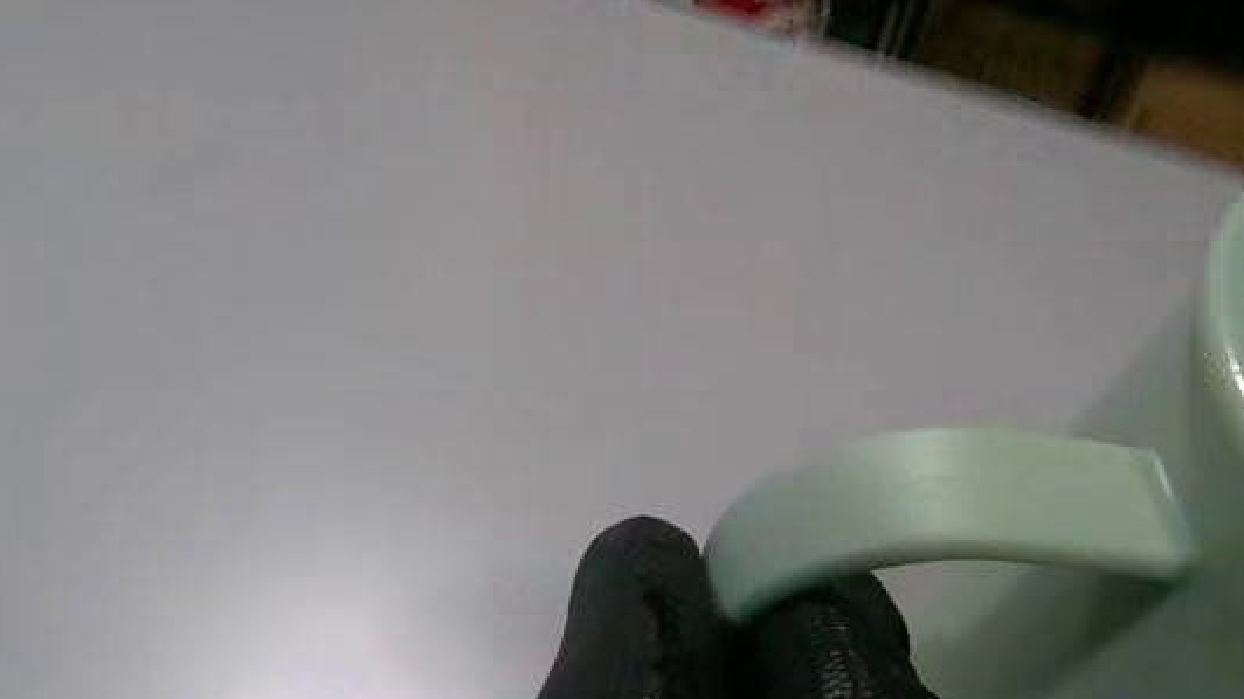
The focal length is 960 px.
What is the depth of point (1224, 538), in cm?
7.4
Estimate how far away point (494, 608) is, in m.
0.17
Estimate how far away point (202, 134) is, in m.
0.27
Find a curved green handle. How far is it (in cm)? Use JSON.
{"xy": [948, 517], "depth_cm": 7.5}
